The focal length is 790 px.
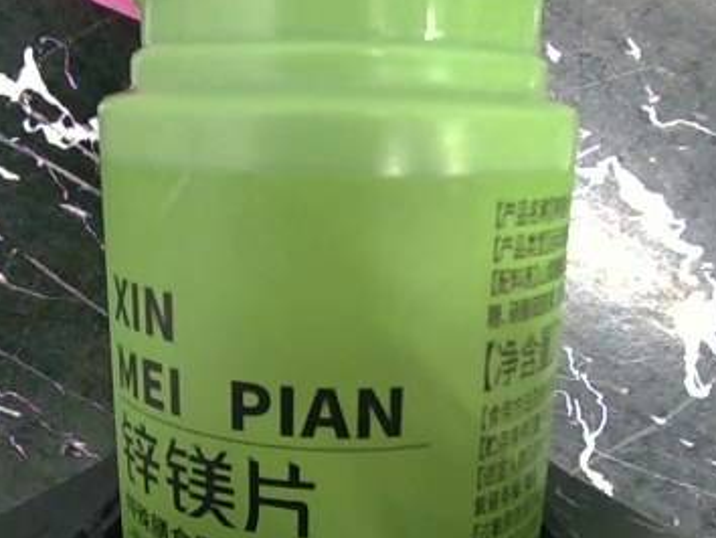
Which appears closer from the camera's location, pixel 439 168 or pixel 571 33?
pixel 439 168

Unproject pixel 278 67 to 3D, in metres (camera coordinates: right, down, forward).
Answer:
(-0.006, -0.016, 0.065)

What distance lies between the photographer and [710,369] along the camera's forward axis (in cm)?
15.3

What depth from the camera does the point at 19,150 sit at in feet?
0.460

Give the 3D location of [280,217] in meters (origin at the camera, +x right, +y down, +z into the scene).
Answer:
(-0.006, -0.004, 0.063)

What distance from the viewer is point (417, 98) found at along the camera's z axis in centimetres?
6.4

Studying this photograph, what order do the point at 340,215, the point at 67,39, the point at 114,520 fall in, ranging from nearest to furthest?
the point at 340,215
the point at 114,520
the point at 67,39

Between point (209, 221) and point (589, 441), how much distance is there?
113mm

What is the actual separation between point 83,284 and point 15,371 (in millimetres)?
22

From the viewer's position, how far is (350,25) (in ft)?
0.212

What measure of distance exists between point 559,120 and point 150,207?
0.037 metres

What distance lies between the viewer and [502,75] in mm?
70

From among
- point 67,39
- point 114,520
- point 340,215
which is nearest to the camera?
point 340,215

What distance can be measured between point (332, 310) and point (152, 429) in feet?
0.075

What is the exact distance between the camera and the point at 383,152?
0.204 ft

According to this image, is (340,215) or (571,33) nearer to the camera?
(340,215)

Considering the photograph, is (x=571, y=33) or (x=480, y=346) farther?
(x=571, y=33)

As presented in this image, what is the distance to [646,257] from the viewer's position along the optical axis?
149 millimetres

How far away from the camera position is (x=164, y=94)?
0.225ft

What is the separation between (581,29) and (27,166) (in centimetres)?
10.1

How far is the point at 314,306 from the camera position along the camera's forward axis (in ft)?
0.212

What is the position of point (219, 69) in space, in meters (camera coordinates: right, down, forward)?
(-0.012, -0.016, 0.066)

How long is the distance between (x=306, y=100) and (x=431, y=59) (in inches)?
0.45
